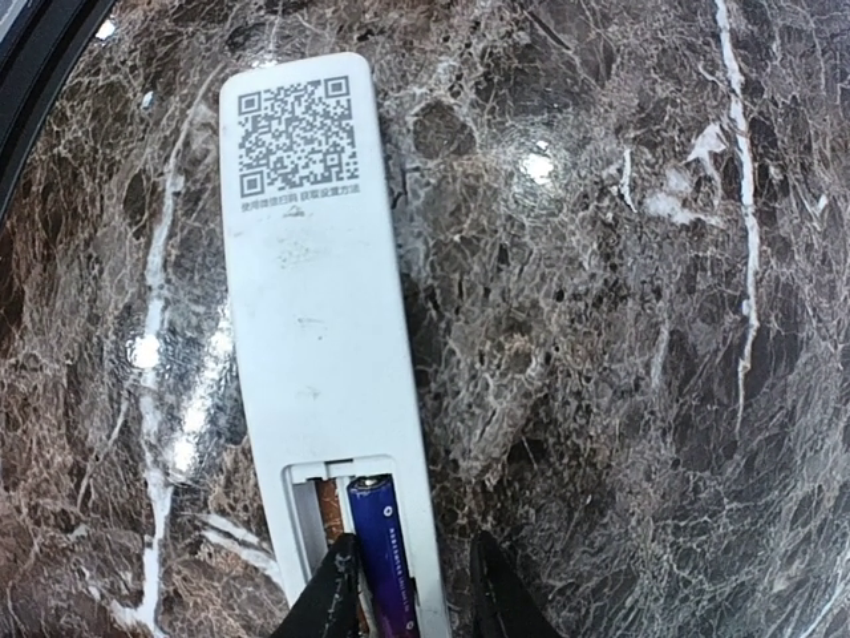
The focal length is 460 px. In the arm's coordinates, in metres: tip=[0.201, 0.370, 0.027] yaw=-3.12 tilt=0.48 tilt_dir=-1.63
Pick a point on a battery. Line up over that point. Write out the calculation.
Battery: at (369, 495)
Where the gripper would land: (414, 551)
Error right in the image ≈ -0.010 m
Error up in the image ≈ 0.016 m
Image right, in the arm's axes = (cos(yaw), sin(yaw)) = (cos(-3.12), sin(-3.12)) = (-1.000, -0.022)
Image up, in the arm's axes = (-sin(yaw), cos(yaw)) = (0.022, -1.000)
Move = error right * image right + error up * image up = -0.010 * (-1.000, -0.022) + 0.016 * (0.022, -1.000) = (0.010, -0.016) m
New position = tip + move = (0.201, 0.370) + (0.010, -0.016) = (0.211, 0.354) m
Distance to move = sqrt(0.010^2 + (-0.016)^2) = 0.019 m
Lined up already (within 0.02 m)? 0.019 < 0.02, so yes
